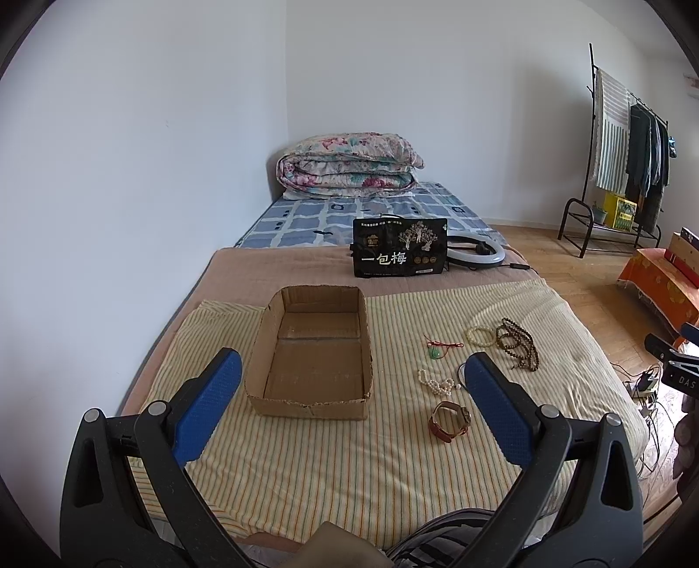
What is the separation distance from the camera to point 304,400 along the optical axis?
0.370 metres

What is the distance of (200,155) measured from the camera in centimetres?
62.7

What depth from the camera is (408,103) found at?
4.858 ft

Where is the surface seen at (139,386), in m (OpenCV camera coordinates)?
(-0.395, 0.207, 0.356)

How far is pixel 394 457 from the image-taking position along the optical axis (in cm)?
29.5

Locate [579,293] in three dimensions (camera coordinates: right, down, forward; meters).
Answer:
(1.288, 0.098, 1.105)

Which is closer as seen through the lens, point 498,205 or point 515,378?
point 515,378

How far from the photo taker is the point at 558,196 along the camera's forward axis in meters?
1.734

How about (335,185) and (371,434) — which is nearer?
(371,434)

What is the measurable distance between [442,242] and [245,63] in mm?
1033

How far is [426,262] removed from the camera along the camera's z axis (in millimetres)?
662

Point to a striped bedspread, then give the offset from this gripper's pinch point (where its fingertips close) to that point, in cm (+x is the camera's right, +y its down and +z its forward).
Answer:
(350, 458), offset (0.0, 20.5, 16.7)

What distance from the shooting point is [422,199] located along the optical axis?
1360 millimetres

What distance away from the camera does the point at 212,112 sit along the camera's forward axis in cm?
64.3

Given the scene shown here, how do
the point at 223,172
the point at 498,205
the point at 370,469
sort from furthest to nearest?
the point at 498,205 > the point at 223,172 > the point at 370,469

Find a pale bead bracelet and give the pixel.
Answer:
[479, 335]

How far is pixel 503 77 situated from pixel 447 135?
0.699 meters

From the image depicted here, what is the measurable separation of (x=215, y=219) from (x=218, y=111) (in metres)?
0.364

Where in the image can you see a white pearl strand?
[437, 384]

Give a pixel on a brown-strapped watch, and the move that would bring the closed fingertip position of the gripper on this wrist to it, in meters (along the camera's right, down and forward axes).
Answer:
[450, 422], offset (0.146, 0.179, 0.203)

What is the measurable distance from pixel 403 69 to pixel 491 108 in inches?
26.51
